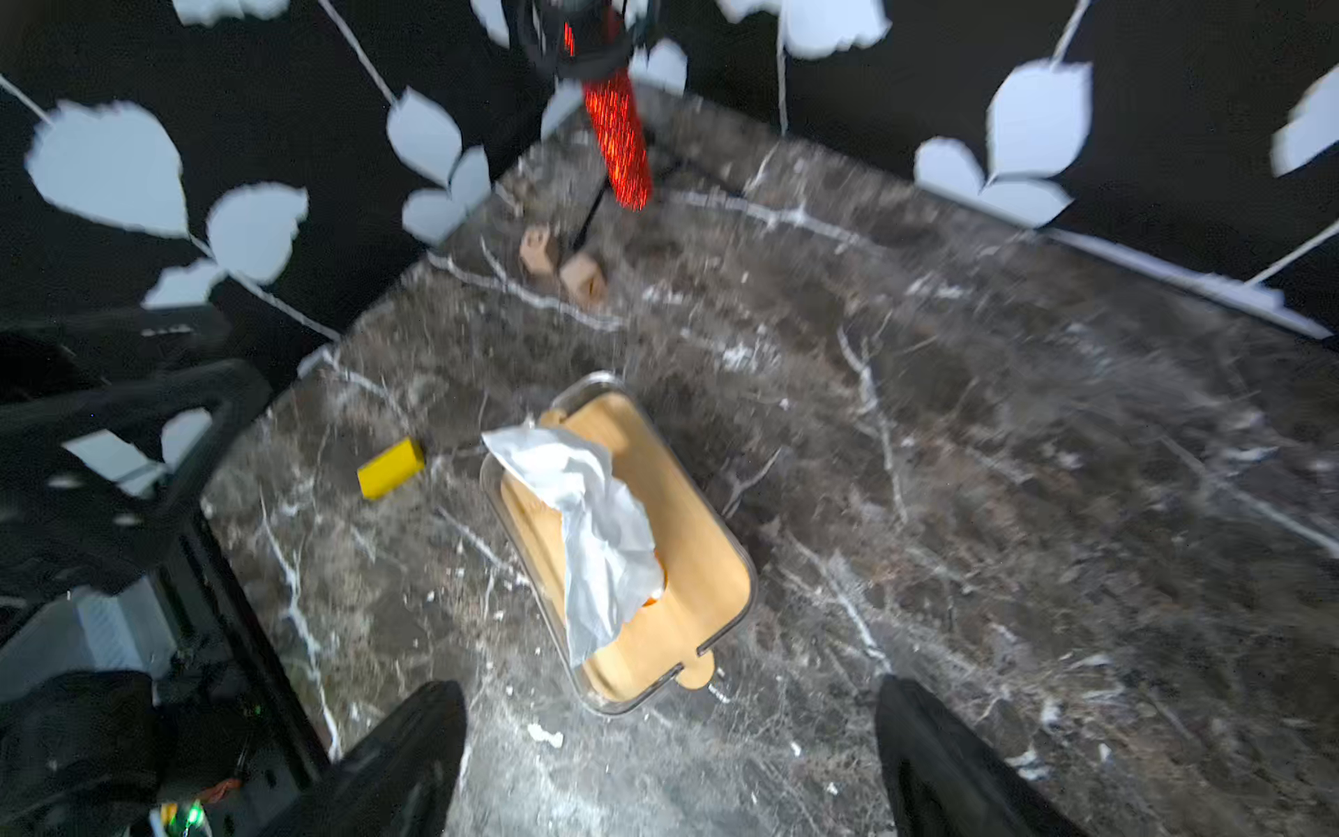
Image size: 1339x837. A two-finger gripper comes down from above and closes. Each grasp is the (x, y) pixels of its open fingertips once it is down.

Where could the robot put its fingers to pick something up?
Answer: [[515, 266], [563, 235]]

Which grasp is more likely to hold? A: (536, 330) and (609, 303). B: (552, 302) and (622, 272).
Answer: B

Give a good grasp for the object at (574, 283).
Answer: [[554, 301], [621, 273]]

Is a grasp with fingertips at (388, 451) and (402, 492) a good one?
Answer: Yes

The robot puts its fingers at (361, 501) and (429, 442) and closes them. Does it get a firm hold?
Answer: Yes

